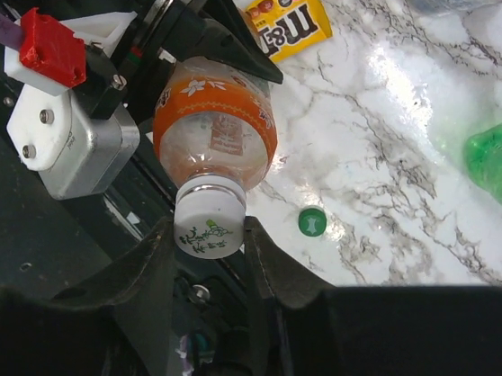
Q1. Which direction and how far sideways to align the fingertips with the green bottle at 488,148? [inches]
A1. right: 8.9 inches

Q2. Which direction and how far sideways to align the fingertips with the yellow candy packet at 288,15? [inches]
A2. right: 2.5 inches

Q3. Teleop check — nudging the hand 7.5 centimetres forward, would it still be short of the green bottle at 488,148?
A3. yes

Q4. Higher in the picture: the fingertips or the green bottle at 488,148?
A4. the green bottle at 488,148

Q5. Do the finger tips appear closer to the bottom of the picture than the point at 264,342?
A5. no

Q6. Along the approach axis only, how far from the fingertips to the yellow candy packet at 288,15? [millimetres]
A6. around 226 millimetres

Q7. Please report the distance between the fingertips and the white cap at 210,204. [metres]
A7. around 0.020 metres

